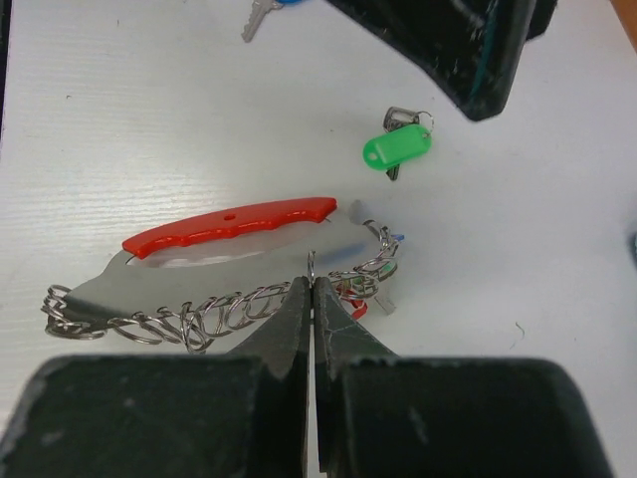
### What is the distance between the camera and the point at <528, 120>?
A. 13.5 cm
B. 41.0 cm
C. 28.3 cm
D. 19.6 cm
C

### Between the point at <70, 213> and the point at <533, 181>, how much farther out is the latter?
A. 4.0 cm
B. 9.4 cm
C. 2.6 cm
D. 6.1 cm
D

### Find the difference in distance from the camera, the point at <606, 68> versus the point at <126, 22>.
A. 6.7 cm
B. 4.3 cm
A

